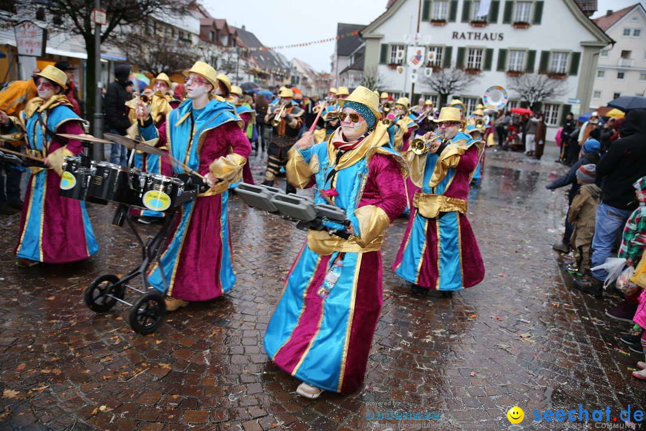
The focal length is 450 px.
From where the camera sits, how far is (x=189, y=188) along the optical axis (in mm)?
4004

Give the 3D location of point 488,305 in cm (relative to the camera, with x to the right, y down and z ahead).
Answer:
(197, 107, 535)

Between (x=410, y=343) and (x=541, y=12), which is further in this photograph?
(x=541, y=12)

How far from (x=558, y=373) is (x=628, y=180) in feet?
9.95

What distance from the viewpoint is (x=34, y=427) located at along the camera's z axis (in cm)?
284

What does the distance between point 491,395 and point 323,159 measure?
2.29 m

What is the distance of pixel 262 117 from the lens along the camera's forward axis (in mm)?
14867

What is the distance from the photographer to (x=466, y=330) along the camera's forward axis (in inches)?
184

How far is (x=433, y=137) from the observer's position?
523 cm

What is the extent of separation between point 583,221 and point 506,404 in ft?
13.8

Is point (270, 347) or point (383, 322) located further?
point (383, 322)

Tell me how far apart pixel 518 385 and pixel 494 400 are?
0.38 m

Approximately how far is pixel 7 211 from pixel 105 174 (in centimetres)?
479

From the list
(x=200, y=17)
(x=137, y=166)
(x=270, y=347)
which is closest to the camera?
(x=270, y=347)

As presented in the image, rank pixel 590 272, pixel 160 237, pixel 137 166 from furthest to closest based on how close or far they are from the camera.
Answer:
pixel 137 166 → pixel 590 272 → pixel 160 237

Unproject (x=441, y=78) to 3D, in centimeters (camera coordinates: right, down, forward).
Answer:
(937, -1084, 3559)

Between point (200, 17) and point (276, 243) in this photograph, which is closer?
point (276, 243)

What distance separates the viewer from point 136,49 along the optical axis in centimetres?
1678

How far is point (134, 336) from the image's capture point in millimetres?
3971

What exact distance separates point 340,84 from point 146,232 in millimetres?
50976

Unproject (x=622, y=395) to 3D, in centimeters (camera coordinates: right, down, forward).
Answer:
(247, 148, 369)

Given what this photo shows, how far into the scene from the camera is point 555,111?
36.8m

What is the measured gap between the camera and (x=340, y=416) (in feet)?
10.3
